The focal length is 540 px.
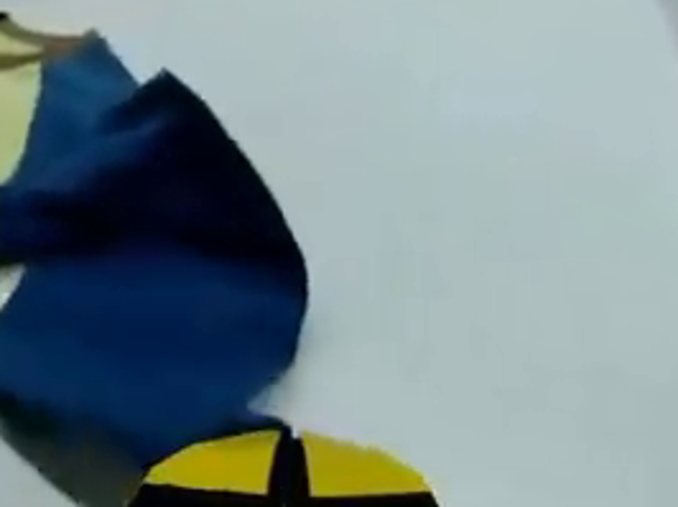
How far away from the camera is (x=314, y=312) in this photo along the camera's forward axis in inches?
7.57

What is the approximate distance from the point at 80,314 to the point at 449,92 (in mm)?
236

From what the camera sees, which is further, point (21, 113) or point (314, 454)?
point (21, 113)

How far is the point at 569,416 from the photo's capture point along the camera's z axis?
17.0 centimetres

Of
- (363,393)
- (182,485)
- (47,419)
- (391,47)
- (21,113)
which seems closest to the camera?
(182,485)

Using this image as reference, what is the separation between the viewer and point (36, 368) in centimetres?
15.0

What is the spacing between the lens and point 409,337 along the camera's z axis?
188mm

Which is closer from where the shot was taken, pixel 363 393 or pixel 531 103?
pixel 363 393

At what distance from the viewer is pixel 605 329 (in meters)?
0.197

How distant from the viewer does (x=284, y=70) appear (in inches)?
12.09

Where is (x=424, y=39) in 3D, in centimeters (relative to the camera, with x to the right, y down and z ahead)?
(6.3, -14.7, 35.4)

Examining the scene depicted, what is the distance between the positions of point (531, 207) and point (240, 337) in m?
0.149

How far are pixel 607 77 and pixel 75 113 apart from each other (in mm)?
355

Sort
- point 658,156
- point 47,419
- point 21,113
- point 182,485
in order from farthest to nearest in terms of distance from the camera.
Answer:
point 658,156
point 21,113
point 47,419
point 182,485

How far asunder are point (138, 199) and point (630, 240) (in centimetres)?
21.8

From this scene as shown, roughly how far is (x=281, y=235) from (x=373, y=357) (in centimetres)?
5.2

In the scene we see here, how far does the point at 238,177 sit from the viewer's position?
187 mm

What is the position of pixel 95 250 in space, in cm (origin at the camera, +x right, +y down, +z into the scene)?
(-9.0, 0.1, 18.7)

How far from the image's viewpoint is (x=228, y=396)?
15.2 cm

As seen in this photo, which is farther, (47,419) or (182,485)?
(47,419)

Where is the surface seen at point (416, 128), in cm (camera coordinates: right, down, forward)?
(4.2, -6.5, 27.7)

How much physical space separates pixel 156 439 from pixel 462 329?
11.1 cm

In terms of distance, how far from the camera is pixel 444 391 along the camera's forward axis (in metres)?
0.175
